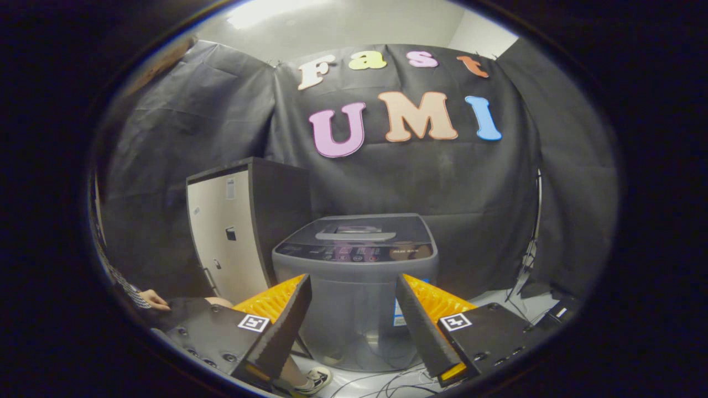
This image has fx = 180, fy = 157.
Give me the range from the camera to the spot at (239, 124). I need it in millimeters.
Estimated at 752 millimetres.
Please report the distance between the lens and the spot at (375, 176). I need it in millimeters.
I'd estimate 845 millimetres.
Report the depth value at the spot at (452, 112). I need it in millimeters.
The depth is 717 millimetres.
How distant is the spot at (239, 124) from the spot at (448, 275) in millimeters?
The distance is about 1501 millimetres.
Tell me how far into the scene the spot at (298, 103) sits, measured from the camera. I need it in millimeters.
I'd estimate 880 millimetres.
